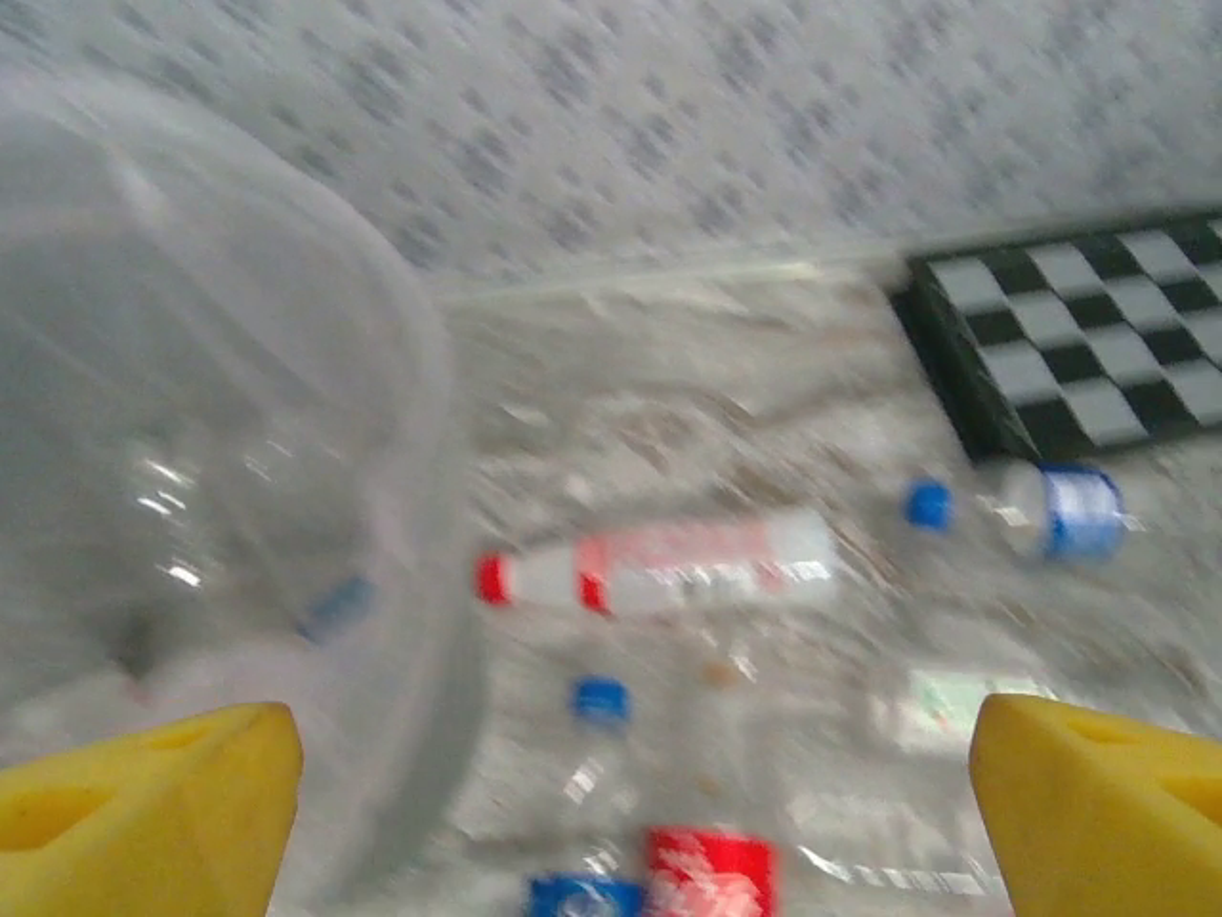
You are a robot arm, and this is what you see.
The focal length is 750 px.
If the robot picked up the small red cap at [489, 568], would it need to carry it left or right to reach the blue label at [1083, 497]?
right
Is the blue label too wide to grasp if the fingers open to 0.06 m?
No
